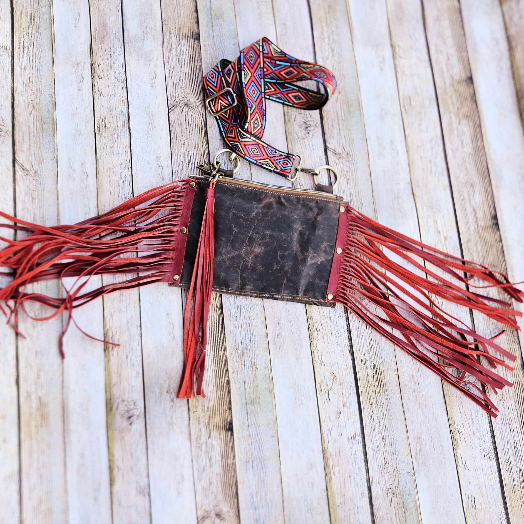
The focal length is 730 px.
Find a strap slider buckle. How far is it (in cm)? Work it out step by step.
Location: (218, 95)
Opposite edges: (207, 109), (236, 93)
Size in pixels = √((236 - 207)² + (109 - 93)²) = 33 px
Physical size ≈ 4.8 cm
Distance = focal length × physical size / size in pixels = 730 × 4.8 / 33 = 106.2 cm
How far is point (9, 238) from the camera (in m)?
0.970
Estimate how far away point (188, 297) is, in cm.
99.9
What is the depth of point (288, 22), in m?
1.154
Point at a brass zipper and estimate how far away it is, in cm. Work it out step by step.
Location: (274, 187)
Opposite edges: (190, 177), (342, 198)
Size in pixels = √((342 - 190)² + (198 - 177)²) = 153 px
Physical size ≈ 22.2 cm
Distance = focal length × physical size / size in pixels = 730 × 22.2 / 153 = 105.9 cm
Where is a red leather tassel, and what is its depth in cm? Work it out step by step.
Location: (198, 306)
Opposite edges: (189, 397), (211, 182)
Size in pixels = √((211 - 189)² + (397 - 182)²) = 216 px
Physical size ≈ 29.6 cm
Distance = focal length × physical size / size in pixels = 730 × 29.6 / 216 = 100.0 cm
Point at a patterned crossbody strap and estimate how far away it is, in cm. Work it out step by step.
Location: (252, 94)
Opposite edges: (243, 156), (278, 47)
Size in pixels = √((278 - 243)² + (156 - 47)²) = 114 px
Physical size ≈ 17.0 cm
Distance = focal length × physical size / size in pixels = 730 × 17.0 / 114 = 108.9 cm
